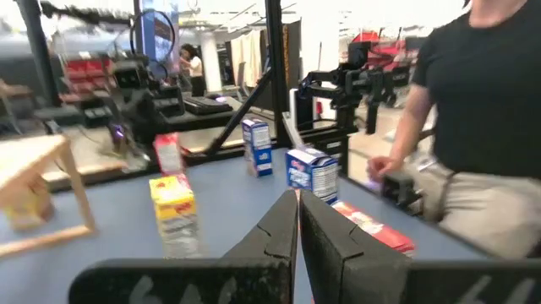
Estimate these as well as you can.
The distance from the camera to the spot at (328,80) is 926 mm.
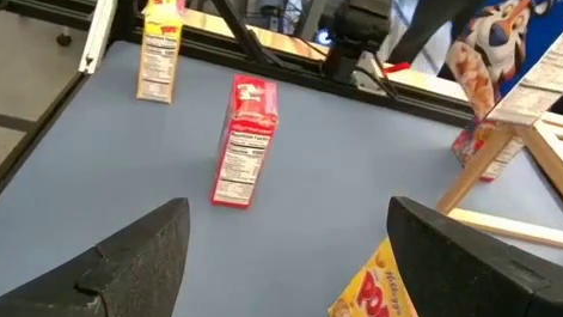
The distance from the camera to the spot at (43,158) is 395 mm.
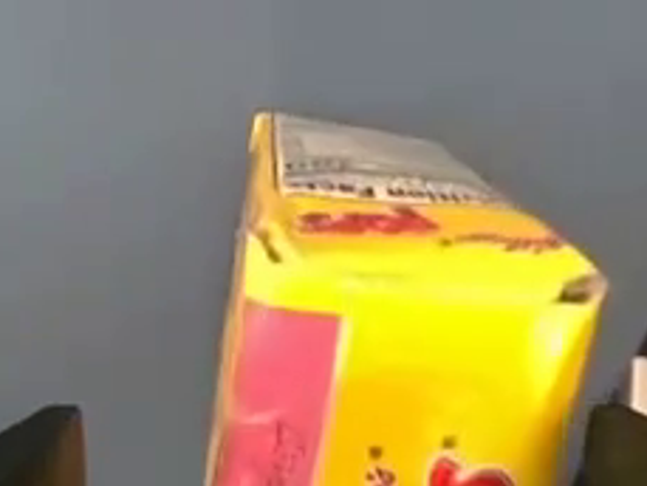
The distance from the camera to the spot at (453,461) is 103 mm.
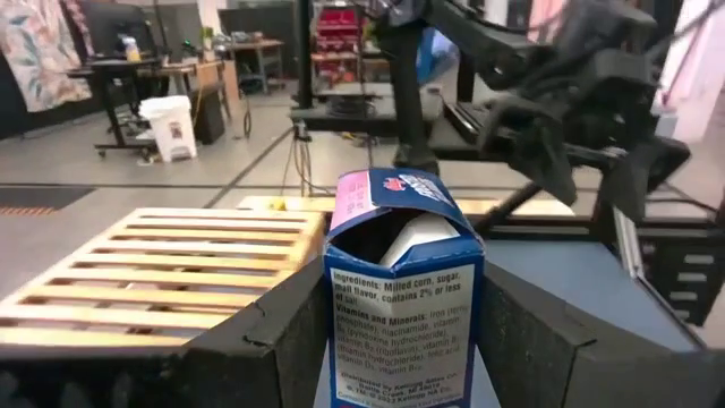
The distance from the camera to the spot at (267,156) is 3897 mm.
